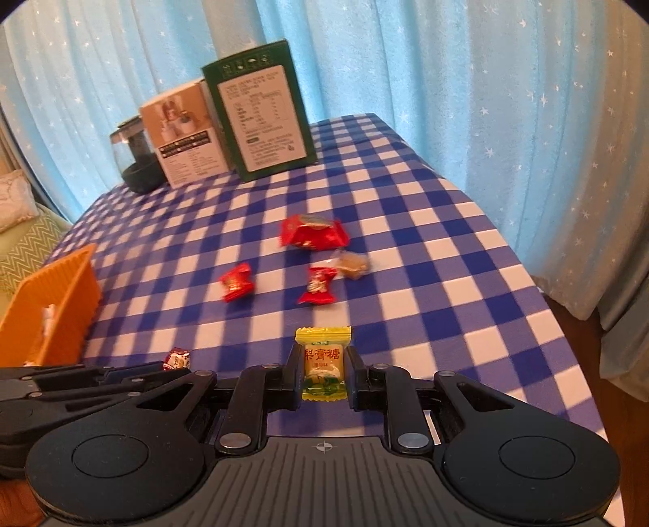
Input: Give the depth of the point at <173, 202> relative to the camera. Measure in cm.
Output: Approximately 48.0 cm.
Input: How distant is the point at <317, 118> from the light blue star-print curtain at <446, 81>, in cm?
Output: Approximately 32.9 cm.
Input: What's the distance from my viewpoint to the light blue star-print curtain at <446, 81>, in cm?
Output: Approximately 54.9 cm.
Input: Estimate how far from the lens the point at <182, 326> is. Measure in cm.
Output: Approximately 27.2 cm.
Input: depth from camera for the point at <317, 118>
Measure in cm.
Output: Approximately 66.9 cm.
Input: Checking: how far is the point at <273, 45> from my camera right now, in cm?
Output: Approximately 31.4 cm.
